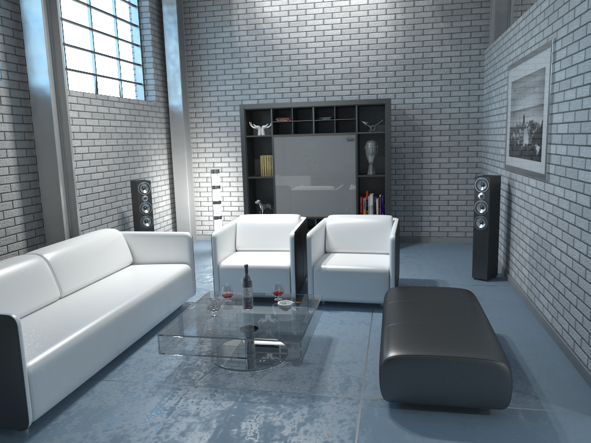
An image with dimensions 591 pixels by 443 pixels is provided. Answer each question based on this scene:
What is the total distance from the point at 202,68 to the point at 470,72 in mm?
3637

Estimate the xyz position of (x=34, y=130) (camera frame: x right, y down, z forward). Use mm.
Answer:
(-2262, -789, 4442)

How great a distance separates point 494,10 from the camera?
6.15 metres

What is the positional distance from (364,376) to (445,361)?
0.66 metres

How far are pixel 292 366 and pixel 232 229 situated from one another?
2.03 meters

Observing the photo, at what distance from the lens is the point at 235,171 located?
7.40 meters

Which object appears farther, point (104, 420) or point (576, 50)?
point (576, 50)

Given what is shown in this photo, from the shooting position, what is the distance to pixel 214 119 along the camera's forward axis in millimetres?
7336

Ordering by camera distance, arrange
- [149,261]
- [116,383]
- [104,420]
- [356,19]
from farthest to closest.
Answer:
[356,19] > [149,261] > [116,383] > [104,420]

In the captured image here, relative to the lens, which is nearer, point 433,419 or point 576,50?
point 433,419

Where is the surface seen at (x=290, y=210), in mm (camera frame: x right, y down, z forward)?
(-65, -148, 6736)

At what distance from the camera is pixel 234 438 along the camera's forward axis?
8.35 ft

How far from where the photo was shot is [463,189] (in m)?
6.85

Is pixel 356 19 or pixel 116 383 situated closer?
pixel 116 383

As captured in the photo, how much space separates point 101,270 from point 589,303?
3524 millimetres

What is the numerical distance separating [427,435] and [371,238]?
97.9 inches

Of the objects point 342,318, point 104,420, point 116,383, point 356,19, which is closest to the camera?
point 104,420

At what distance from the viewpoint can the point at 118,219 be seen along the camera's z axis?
601 centimetres

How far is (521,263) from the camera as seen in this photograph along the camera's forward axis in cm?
460

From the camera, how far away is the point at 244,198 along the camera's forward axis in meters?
6.81

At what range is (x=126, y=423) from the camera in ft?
8.90

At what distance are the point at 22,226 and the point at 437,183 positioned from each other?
4.97 meters

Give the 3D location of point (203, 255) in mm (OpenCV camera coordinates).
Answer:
(-1197, 439, 6656)
